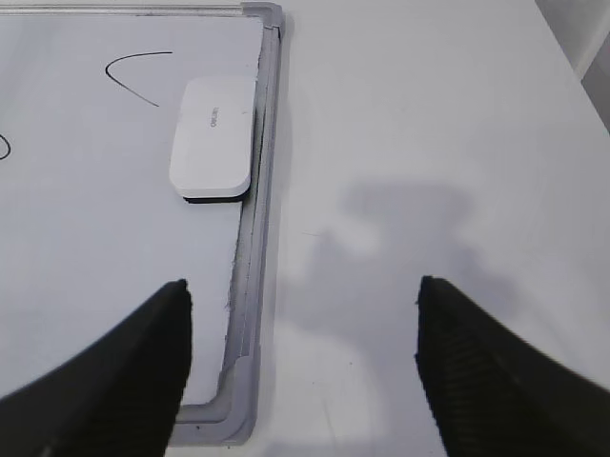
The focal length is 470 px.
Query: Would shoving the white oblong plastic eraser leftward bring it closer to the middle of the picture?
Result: No.
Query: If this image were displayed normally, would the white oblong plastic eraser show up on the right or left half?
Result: Left.
